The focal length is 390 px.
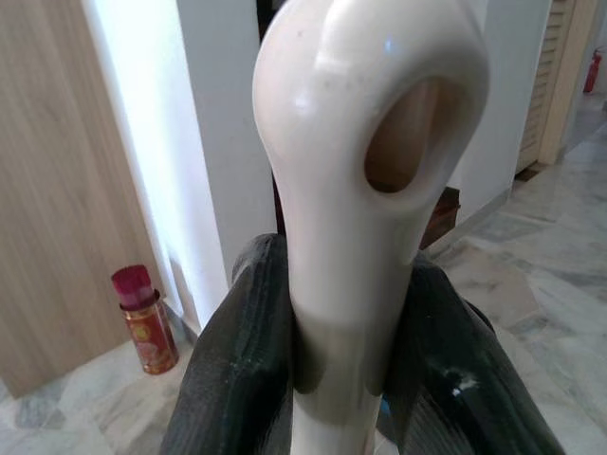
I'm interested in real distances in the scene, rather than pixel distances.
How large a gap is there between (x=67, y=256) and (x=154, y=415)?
45.3cm

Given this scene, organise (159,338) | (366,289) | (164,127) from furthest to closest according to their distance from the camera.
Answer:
(159,338)
(164,127)
(366,289)

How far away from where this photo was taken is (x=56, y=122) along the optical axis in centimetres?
88.3

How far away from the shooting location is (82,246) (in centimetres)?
100.0

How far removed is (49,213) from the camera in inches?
36.43

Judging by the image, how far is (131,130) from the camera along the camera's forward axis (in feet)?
2.935

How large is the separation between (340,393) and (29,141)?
1.027 metres

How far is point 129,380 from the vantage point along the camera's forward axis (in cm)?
104.1

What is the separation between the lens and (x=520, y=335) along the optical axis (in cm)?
109.0

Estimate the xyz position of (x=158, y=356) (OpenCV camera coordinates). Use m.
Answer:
(-0.392, 0.346, 1.027)

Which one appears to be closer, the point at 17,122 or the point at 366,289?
the point at 366,289

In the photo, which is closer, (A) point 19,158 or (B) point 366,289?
(B) point 366,289

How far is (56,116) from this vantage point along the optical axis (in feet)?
2.885

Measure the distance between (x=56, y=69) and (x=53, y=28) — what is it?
0.082m

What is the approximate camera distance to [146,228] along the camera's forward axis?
110.2cm

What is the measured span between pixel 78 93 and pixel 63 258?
0.407 meters

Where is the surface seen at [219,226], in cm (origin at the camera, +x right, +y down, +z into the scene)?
(-17.1, -0.1, 76.4)

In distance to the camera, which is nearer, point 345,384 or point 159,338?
point 345,384

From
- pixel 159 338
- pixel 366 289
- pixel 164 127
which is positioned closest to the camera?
pixel 366 289

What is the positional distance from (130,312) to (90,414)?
273 millimetres

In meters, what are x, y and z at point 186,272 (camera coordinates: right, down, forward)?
(-0.298, 0.114, 0.962)

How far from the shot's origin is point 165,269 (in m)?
1.104
